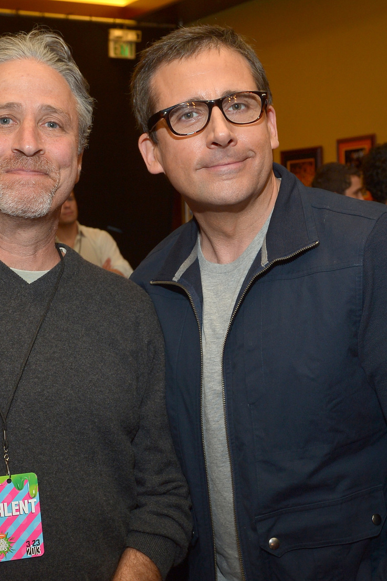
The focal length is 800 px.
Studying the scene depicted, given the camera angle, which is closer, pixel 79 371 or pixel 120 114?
pixel 79 371

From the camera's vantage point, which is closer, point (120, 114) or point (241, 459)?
point (241, 459)

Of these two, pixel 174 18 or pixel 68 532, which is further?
pixel 174 18

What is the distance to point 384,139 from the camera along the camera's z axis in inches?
258

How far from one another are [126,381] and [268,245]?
34 cm

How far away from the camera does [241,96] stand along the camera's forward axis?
4.92ft

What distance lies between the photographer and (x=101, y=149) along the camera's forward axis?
9.08 m

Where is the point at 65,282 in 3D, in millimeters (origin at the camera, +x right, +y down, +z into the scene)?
(-240, -14, 1499)

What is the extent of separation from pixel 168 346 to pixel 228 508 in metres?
0.33

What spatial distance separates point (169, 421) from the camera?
58.9 inches

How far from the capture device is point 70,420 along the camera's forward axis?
4.43 feet

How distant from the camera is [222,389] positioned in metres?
1.41

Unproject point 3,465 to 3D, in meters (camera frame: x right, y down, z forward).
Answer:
(-0.31, 0.29, 1.29)

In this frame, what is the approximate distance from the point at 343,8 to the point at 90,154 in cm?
325

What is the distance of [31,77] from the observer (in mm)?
1519

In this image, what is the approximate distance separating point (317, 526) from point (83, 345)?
0.51m

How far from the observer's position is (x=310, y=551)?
1.29 meters

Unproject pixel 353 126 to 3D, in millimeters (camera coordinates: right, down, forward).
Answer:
(1308, -1331, 6864)

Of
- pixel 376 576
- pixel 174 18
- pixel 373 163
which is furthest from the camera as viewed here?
pixel 174 18

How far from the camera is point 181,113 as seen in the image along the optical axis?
1.51 m

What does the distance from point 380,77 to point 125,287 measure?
18.1 ft

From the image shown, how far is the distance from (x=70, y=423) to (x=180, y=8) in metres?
7.55

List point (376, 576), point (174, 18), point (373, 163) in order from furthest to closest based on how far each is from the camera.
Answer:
point (174, 18) → point (373, 163) → point (376, 576)
